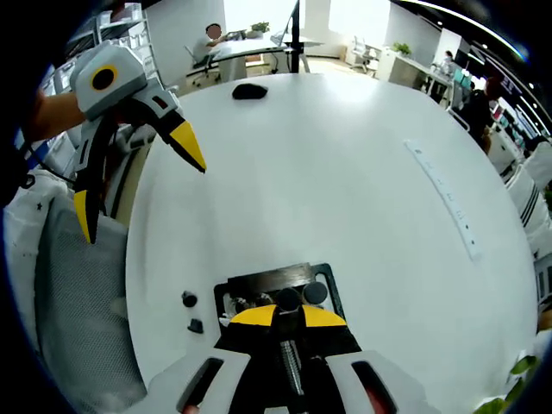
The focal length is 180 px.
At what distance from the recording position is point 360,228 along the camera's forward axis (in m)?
0.234

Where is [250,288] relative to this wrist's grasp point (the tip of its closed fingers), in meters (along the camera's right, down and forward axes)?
(-0.035, -0.001, 0.032)

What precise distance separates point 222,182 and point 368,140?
0.295m

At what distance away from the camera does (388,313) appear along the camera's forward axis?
18.1 centimetres

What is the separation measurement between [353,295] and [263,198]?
0.570 ft

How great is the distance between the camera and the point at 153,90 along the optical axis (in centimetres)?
11.2

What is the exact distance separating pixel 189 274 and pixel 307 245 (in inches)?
6.12

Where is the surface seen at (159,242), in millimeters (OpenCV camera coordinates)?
(-184, 31, 223)

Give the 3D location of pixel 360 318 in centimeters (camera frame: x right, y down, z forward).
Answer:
(8.8, 11.4, 18.1)

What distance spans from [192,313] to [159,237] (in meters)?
0.124

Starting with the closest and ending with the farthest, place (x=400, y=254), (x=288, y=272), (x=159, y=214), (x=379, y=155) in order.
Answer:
(x=288, y=272)
(x=400, y=254)
(x=159, y=214)
(x=379, y=155)

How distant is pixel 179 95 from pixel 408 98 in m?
3.214

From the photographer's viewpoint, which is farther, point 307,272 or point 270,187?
point 270,187

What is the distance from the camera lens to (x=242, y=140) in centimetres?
31.6

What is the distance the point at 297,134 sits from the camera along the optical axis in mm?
322

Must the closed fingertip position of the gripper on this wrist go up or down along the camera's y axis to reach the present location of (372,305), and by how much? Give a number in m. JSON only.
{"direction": "down", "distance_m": 0.040}

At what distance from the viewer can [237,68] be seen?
1559 mm

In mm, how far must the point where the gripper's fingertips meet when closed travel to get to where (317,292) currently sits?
26

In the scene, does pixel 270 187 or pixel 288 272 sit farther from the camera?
pixel 270 187

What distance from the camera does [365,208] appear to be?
0.249 meters

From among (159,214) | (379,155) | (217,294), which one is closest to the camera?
(217,294)

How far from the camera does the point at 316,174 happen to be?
0.903ft

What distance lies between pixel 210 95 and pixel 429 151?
63.3cm

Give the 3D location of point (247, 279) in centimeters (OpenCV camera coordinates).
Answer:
(-3.4, 5.4, 16.2)

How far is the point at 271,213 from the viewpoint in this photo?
0.244 meters

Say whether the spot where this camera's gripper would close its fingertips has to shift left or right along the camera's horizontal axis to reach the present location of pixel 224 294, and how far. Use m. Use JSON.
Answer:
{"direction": "left", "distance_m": 0.073}

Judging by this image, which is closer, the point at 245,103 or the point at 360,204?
the point at 360,204
